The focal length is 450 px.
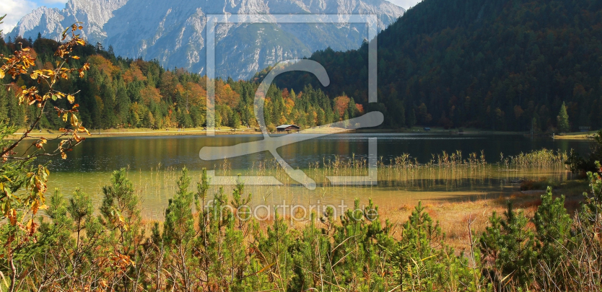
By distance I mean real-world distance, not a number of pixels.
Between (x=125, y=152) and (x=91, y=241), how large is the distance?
126 feet

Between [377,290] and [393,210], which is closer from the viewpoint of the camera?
[377,290]

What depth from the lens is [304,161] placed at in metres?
32.3

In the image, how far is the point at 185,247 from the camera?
19.1 ft

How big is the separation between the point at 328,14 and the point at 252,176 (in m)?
9.55

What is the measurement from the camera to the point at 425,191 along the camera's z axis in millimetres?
20954

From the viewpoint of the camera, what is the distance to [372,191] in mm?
20539

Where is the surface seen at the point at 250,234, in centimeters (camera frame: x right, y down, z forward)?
(-91, 159, 826)

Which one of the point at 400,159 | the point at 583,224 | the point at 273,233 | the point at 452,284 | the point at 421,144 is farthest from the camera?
the point at 421,144

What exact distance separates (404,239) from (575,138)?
75.1 metres

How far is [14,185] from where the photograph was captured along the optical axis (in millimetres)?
4087

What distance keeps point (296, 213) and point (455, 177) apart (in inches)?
534

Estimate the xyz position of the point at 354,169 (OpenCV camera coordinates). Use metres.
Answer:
(2.92, 1.24, 24.90)

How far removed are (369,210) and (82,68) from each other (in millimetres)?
4702

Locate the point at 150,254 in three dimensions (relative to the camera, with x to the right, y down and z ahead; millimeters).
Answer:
(-1891, 1362, 5727)

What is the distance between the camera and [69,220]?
6.03 m

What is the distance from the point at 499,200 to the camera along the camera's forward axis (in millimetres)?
17089

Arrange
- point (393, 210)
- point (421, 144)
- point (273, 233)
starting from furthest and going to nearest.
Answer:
point (421, 144), point (393, 210), point (273, 233)

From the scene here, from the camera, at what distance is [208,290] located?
17.6ft

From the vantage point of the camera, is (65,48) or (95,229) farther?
(95,229)

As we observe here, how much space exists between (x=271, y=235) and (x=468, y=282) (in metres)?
2.70

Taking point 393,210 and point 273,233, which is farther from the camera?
point 393,210

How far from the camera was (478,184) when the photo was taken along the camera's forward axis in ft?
75.4
